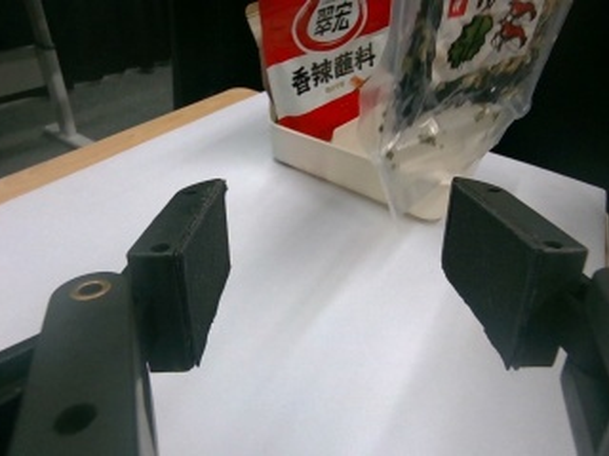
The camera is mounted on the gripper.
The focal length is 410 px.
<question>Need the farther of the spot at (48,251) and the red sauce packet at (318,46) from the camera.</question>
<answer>red sauce packet at (318,46)</answer>
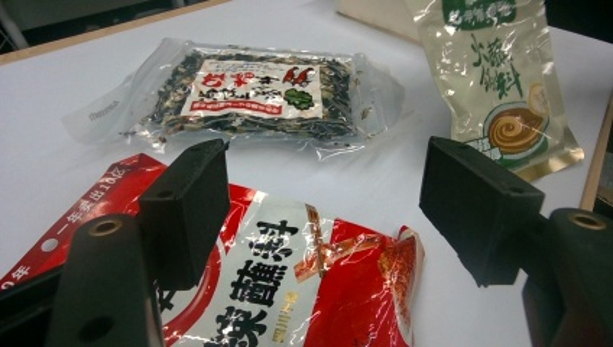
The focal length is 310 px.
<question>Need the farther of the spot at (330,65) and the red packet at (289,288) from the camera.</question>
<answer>spot at (330,65)</answer>
